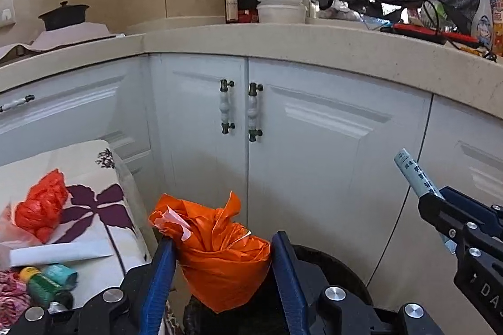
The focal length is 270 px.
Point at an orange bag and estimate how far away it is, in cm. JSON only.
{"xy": [225, 262], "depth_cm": 10.7}
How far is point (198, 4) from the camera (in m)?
0.856
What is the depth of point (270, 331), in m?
0.448
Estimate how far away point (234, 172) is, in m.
0.663
